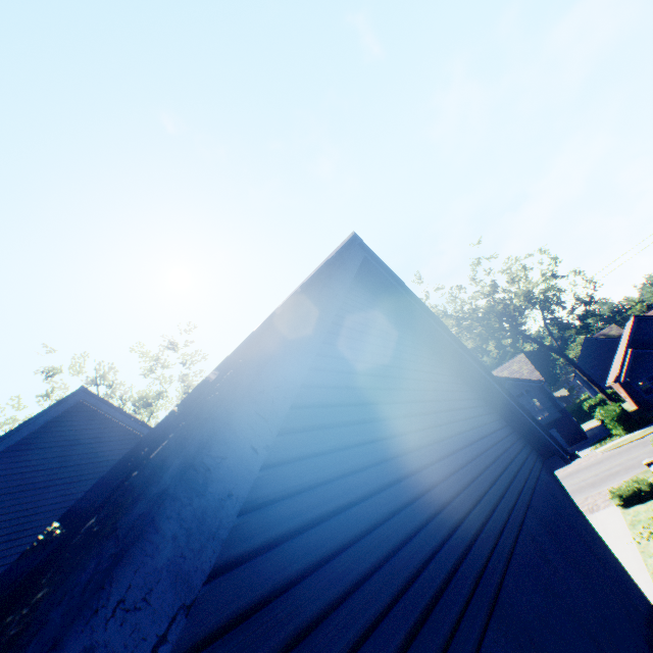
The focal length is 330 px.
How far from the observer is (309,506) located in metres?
1.66

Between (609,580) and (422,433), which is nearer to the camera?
(422,433)

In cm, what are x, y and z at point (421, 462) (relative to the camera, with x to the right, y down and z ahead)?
(84, 120, 288)

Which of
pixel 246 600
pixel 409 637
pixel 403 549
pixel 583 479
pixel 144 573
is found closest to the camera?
pixel 144 573

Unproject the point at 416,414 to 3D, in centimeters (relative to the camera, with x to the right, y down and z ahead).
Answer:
(97, 95, 352)

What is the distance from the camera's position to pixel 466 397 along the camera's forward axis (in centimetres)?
577

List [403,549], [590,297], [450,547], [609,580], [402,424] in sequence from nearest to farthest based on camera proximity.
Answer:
[403,549], [450,547], [402,424], [609,580], [590,297]

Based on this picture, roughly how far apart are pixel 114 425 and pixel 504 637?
40.3ft

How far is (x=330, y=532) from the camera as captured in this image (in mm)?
1649

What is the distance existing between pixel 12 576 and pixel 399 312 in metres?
5.54

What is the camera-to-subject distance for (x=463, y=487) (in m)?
3.20

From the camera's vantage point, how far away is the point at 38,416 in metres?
9.26

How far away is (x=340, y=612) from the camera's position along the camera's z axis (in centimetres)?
141

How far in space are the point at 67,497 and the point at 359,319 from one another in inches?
400

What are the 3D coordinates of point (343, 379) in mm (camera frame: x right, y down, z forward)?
(145, 453, 2816)

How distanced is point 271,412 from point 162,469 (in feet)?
1.79

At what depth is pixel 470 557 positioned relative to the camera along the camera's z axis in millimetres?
2463

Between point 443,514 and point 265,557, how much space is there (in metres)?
1.79

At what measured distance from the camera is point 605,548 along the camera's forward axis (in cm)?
609

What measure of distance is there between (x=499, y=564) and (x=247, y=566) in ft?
8.23

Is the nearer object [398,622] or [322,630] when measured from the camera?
[322,630]

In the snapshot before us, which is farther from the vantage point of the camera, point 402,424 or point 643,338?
point 643,338

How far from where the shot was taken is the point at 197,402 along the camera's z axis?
947 millimetres
